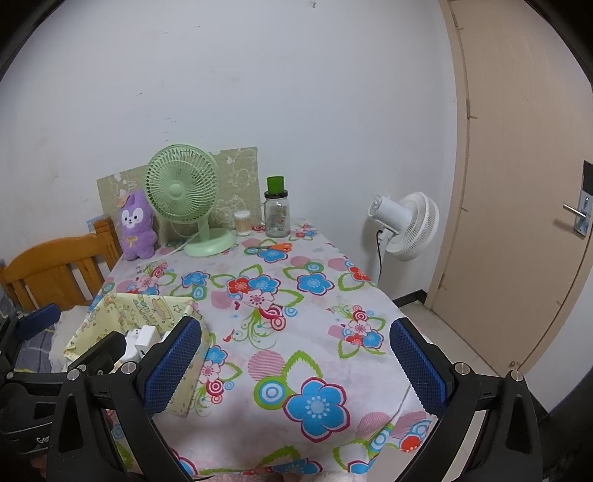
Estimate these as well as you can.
I want to know how far the surface at column 383, row 169 is from the camera. In inches, please.
Answer: Around 34.6 inches.
From where this photo was taken, how far away is the surface at column 340, row 225 in inches?
Answer: Around 37.2 inches.
Is the surface at column 217, row 109 more than 52 inches from where the picture was taken? Yes or no?
Answer: No.
Depth estimate for the surface at column 118, row 226, please. In inches, please.
Answer: Around 25.3 inches.
Of the surface at column 115, row 208 and the surface at column 261, row 428, which sits deeper in the scene?
Answer: The surface at column 115, row 208.
